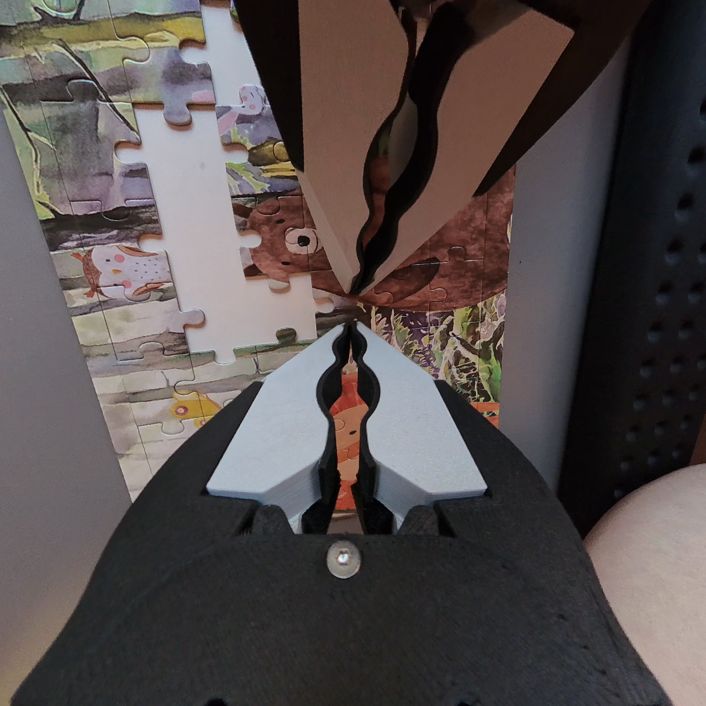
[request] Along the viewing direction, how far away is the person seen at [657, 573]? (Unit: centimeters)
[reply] 13.8
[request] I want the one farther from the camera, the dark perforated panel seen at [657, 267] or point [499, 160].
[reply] dark perforated panel seen at [657, 267]
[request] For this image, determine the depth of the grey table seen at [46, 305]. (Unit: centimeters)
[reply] 12.8
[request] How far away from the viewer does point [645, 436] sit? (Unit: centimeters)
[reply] 18.9
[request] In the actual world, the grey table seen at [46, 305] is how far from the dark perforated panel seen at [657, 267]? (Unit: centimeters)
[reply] 29.9
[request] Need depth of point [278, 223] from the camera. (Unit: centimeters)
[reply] 13.7
